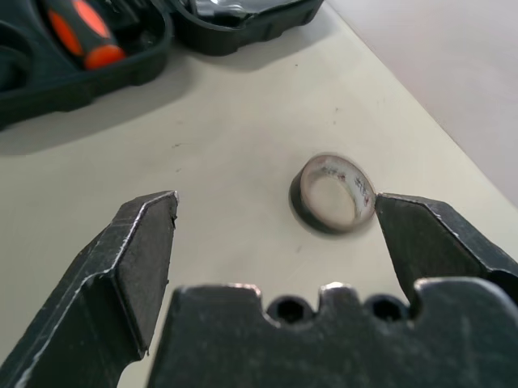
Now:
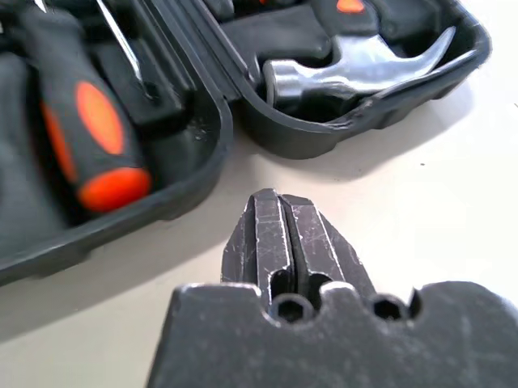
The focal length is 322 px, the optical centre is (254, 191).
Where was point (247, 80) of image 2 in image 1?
[179, 2]
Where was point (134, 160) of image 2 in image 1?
[115, 43]
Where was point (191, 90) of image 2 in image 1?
[143, 9]
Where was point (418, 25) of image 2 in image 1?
out of view
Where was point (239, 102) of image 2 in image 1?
[175, 14]
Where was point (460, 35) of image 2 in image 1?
out of view
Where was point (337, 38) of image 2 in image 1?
out of view
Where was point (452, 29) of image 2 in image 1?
out of view
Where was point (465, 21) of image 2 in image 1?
out of view
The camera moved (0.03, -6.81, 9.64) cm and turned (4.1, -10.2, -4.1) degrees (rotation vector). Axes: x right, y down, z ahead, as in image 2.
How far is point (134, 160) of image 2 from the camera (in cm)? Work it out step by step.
Same point in image 1: (115, 43)
Lens distortion: small
Without the rotation = (115, 43) rotated by (-4.1, 10.2, 4.1) degrees = (191, 70)
Shift in y = 70 - 160 = -90 px
Pixels from centre = 70 - 191 = -121 px
Depth = (focal length * move down - pixels from centre * move ahead) / shift = (322 * (-6.81) - (-121) * 9.64) / (-90) = (-2192.82 - (-1166.44)) / (-90) = -1026.38 / (-90) = 11.4 cm
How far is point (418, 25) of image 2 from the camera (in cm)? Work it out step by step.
Same point in image 1: out of view, so can't triangulate
Depth ~ 16.6 cm
